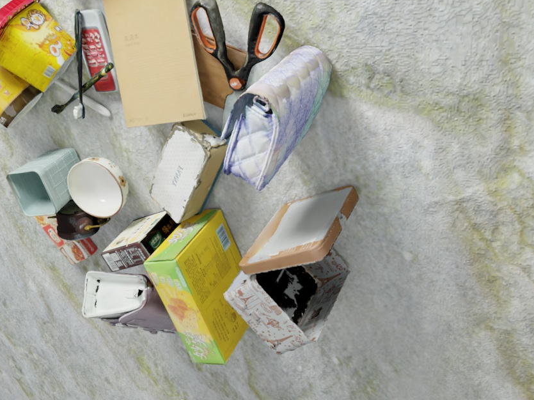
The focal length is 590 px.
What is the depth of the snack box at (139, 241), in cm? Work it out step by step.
Edges: (167, 213), (110, 269)
True size ~ 14.1 cm
Size in the image = sqrt((167 - 110)**2 + (269 - 213)**2) = 80 px
Distance = focal length * true size / size in the image = 590 * 14.1 / 80 = 104.0 cm
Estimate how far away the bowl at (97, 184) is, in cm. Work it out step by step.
Edges: (67, 186), (128, 186)
True size ~ 11.0 cm
Size in the image = 128 - 67 = 61 px
Distance = focal length * true size / size in the image = 590 * 11.0 / 61 = 106.4 cm
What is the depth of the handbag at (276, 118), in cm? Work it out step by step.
Edges: (321, 51), (226, 174)
True size ~ 19.9 cm
Size in the image = sqrt((321 - 226)**2 + (174 - 51)**2) = 155 px
Distance = focal length * true size / size in the image = 590 * 19.9 / 155 = 75.7 cm
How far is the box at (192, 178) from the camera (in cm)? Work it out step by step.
Edges: (207, 125), (168, 213)
True size ~ 15.6 cm
Size in the image = sqrt((207 - 168)**2 + (213 - 125)**2) = 96 px
Distance = focal length * true size / size in the image = 590 * 15.6 / 96 = 95.9 cm
